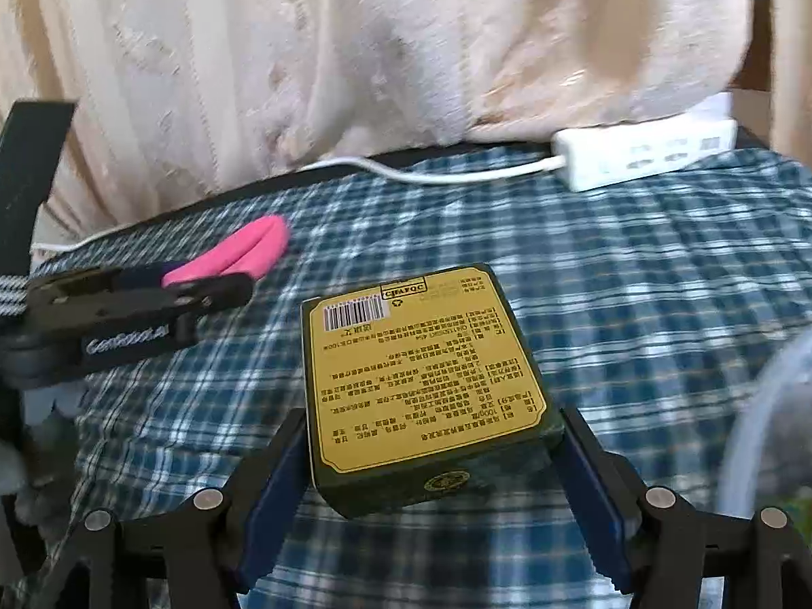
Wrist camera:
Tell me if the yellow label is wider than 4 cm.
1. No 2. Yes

2

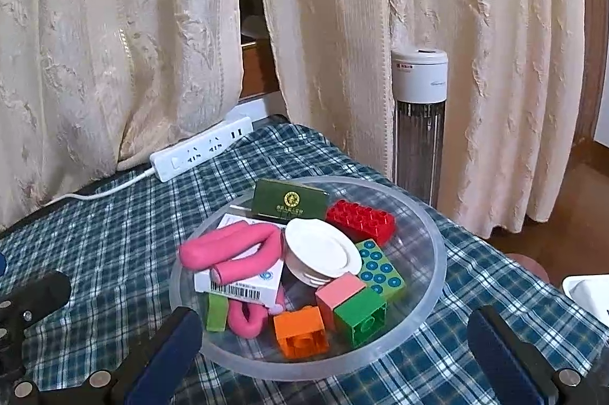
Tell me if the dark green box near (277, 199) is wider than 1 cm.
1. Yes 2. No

1

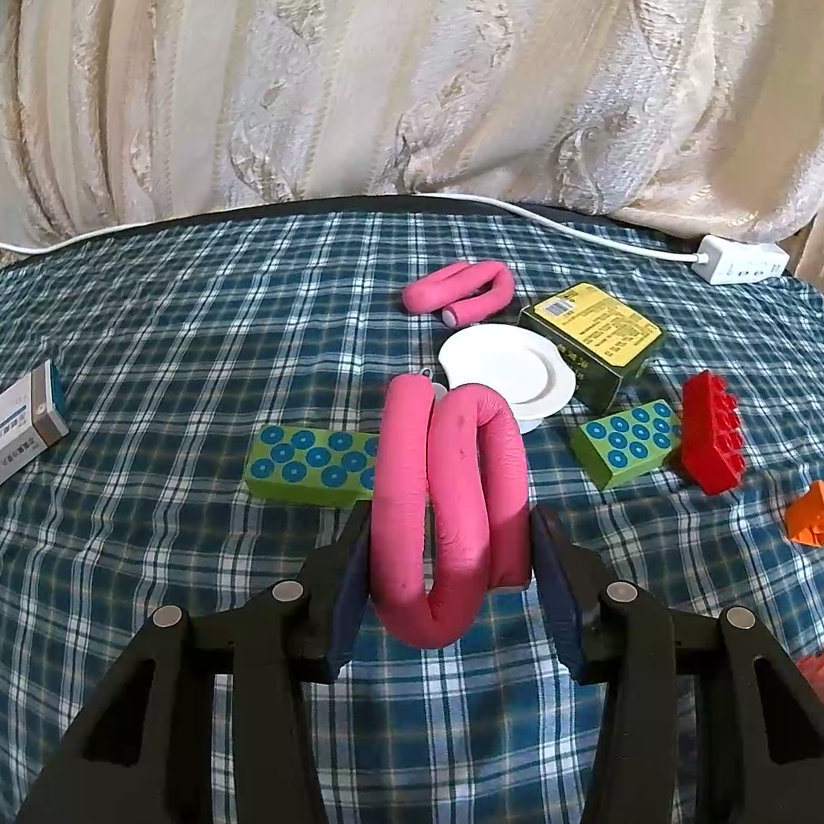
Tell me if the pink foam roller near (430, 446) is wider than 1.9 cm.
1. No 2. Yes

2

